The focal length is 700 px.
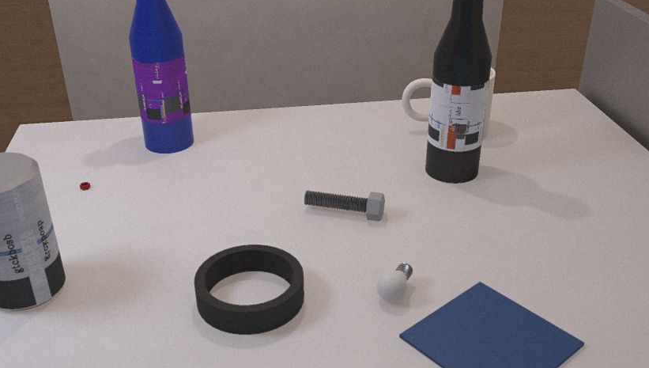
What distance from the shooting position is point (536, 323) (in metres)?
0.571

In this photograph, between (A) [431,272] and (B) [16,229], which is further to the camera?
(A) [431,272]

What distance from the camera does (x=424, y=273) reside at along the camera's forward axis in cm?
63.5

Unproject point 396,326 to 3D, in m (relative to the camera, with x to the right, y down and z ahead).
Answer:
(0.059, 0.117, 0.574)

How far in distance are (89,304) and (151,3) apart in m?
0.343

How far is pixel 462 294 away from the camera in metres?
0.604

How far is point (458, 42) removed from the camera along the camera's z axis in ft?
2.307

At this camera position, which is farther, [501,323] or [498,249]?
[498,249]

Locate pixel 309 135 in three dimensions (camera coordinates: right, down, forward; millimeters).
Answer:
(-19, -61, 880)

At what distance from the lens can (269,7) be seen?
1215 millimetres

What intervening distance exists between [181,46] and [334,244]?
0.303m

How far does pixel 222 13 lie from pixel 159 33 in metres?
0.456

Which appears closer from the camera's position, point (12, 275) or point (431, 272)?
point (12, 275)

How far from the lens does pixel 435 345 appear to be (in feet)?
1.804

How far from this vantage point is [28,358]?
544 mm

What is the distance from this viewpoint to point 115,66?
122.8cm

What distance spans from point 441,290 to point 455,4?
286 millimetres
